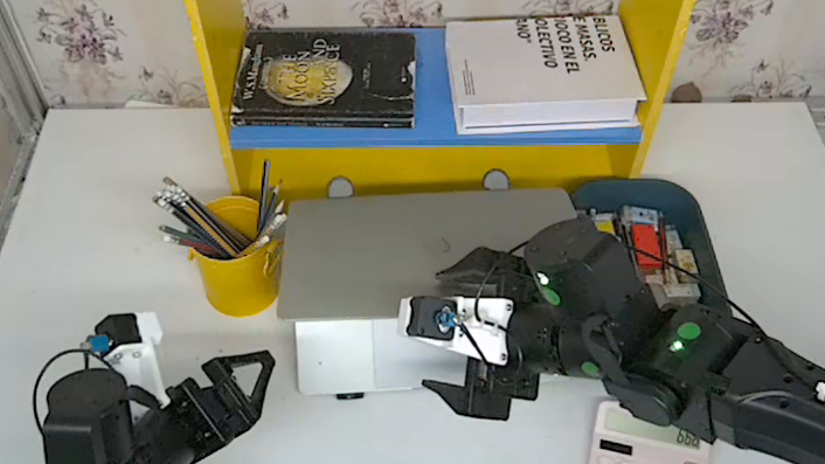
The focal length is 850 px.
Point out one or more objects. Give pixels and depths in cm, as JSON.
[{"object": "black book", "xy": [366, 80], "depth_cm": 103.6}]
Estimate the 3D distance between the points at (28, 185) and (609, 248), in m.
0.851
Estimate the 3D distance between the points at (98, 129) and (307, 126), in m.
0.411
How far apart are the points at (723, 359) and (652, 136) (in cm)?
48.3
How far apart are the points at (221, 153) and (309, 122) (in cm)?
11.3
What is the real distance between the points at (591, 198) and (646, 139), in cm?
9.9
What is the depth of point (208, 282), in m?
0.996
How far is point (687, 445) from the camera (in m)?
0.879
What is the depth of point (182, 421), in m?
0.717
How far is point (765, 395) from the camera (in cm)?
52.9
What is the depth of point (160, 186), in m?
0.925
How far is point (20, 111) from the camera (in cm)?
122.6
